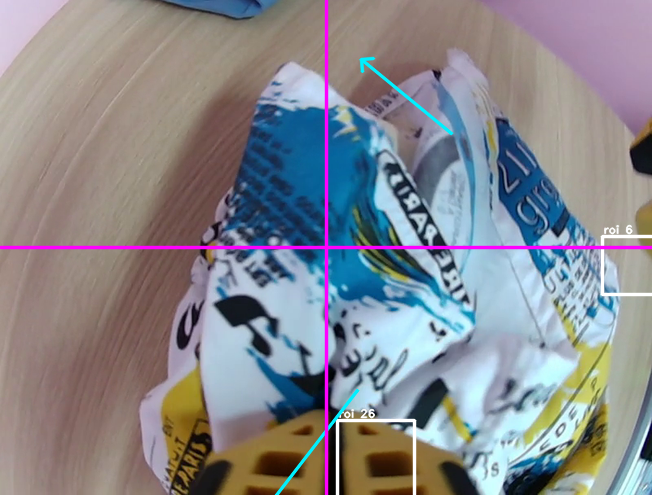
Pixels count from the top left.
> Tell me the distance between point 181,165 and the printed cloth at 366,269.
12.4 cm
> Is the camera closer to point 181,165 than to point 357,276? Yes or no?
No
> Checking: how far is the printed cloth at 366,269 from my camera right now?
9.4 cm
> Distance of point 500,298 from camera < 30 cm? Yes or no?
Yes
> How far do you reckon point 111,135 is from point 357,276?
17.1 cm
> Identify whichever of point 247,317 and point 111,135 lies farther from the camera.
Point 111,135
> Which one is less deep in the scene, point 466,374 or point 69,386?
Point 466,374
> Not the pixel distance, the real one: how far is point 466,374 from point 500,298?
4.3 cm
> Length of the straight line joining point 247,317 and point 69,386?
14.1 cm
